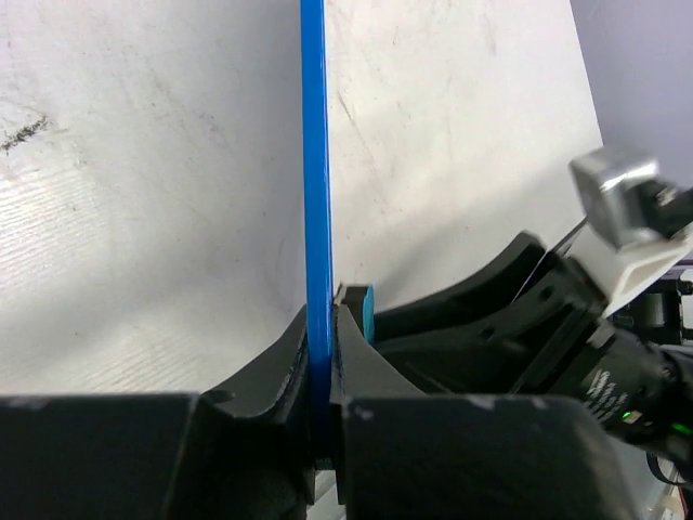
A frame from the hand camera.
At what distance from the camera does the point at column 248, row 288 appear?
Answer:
Looks like 30.1cm.
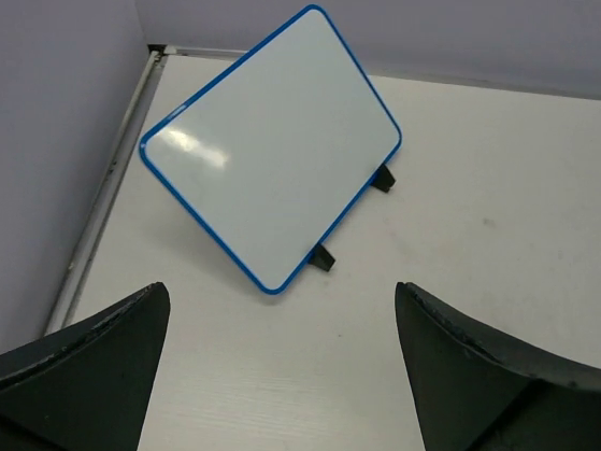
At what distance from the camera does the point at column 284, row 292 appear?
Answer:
Looks like 48.2cm.
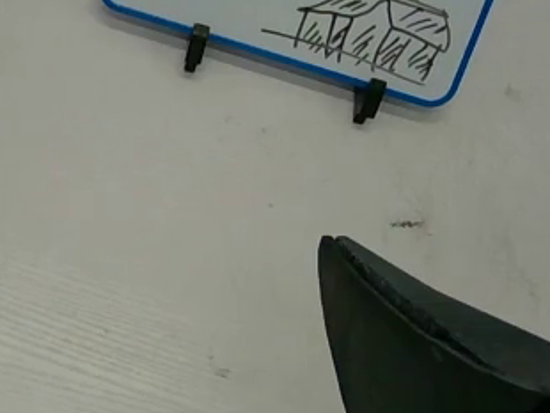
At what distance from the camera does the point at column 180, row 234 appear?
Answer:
Looks like 50.8cm.
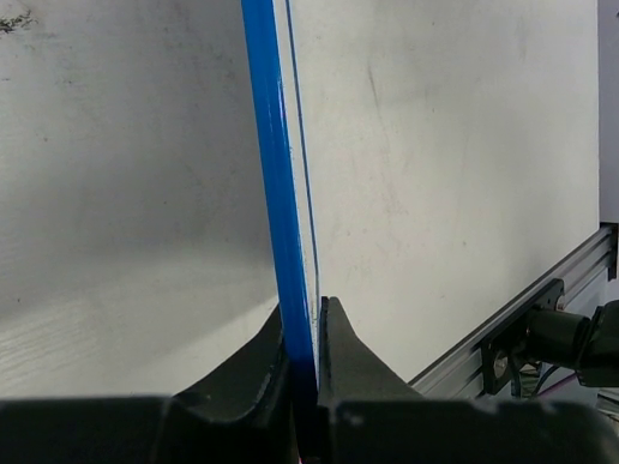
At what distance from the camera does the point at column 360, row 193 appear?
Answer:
Looks like 34.3cm.
